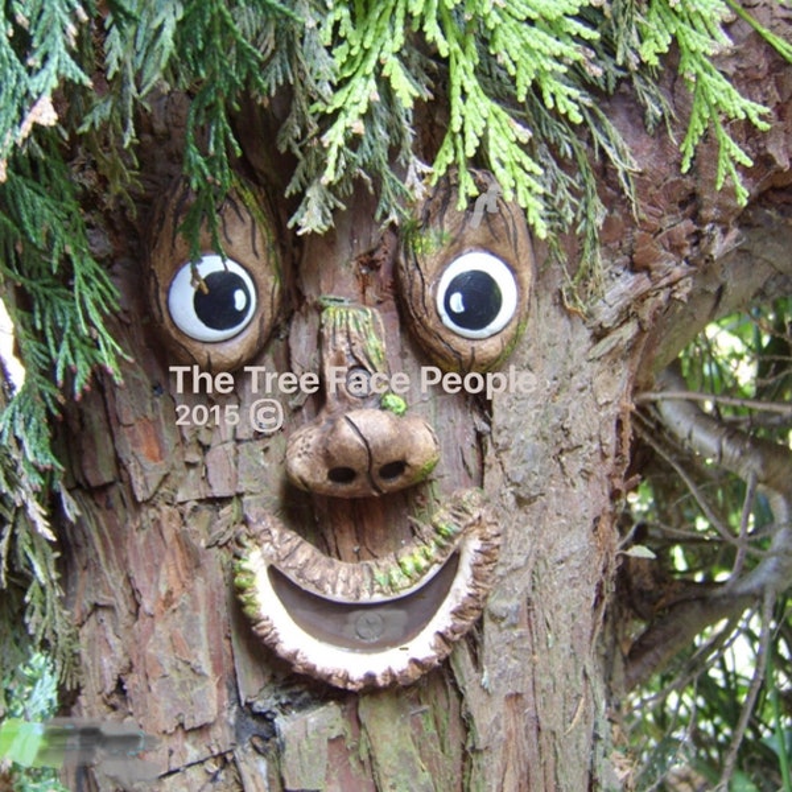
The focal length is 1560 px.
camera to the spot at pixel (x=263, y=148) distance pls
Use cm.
It's roughly 108.1cm from the lens.
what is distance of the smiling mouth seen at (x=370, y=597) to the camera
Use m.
Roughly 1.071m from the viewpoint.
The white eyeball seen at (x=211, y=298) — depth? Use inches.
Approximately 41.6in.
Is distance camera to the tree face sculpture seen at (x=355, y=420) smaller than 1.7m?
yes
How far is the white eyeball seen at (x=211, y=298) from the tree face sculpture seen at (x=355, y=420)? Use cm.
13.1cm or so.
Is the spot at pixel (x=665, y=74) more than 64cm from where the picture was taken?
yes
